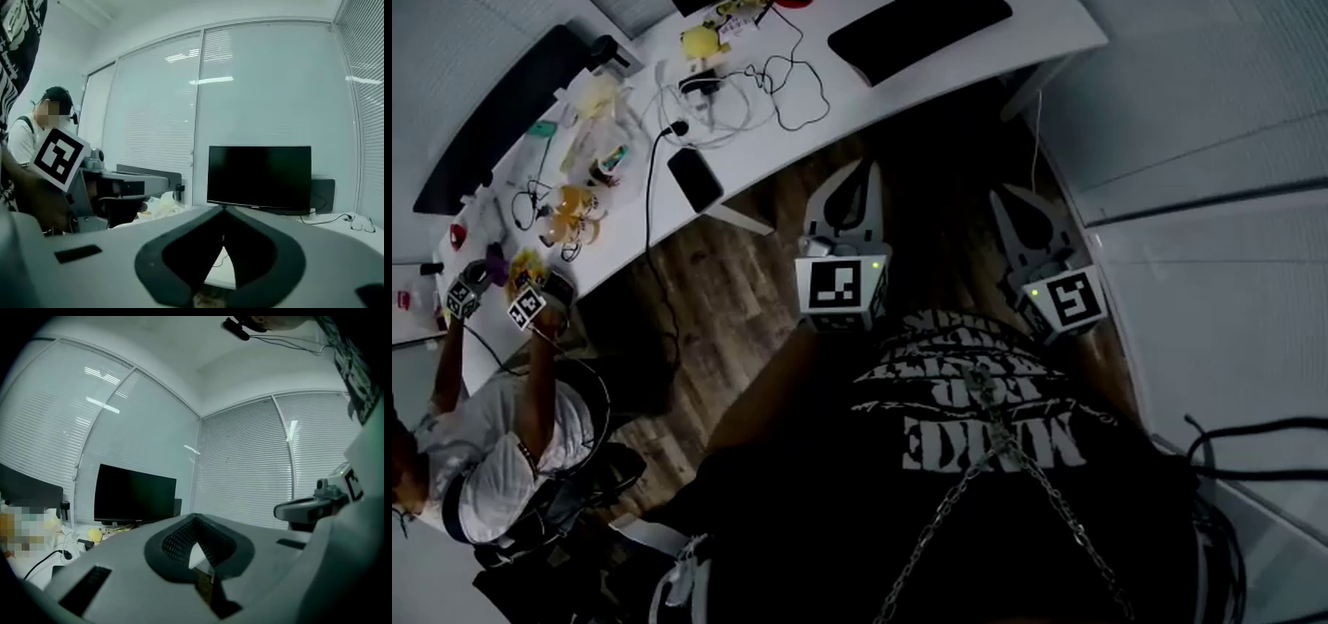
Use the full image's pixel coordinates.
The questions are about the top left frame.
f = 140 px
estimated depth of the black monitor @ (259, 177)	74.8 cm
distance from camera to the spot at (267, 143)	88.4 cm
the spot at (172, 166) distance to camera	122.2 cm
far object the spot at (260, 68) vs the spot at (170, 39)	The spot at (170, 39)
depth at the spot at (115, 75)	171.9 cm
the spot at (170, 206) distance from lens	99.1 cm
dist the black monitor @ (259, 177) to the spot at (170, 39)	168.3 cm
